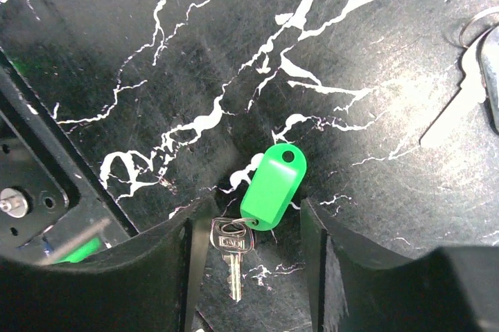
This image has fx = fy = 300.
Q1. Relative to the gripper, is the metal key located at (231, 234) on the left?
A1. yes

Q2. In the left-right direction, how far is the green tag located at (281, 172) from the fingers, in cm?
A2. right 1.3 cm

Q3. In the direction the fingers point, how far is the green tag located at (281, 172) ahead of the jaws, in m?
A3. about 0.009 m

